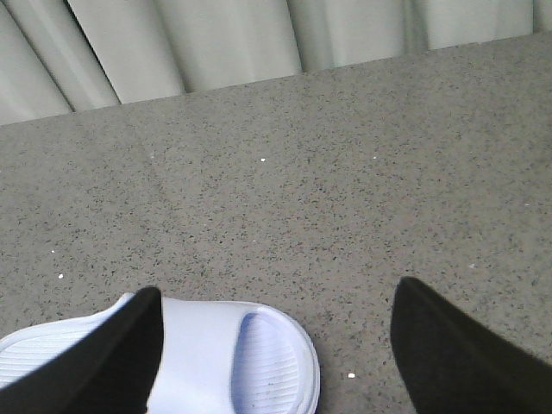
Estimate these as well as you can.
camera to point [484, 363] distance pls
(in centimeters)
Somewhere near 7.3 centimeters.
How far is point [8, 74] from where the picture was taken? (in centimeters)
Point [8, 74] sits about 57.3 centimeters away.
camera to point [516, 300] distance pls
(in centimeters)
About 28.4 centimeters from the camera.
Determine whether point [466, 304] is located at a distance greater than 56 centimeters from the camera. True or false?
false
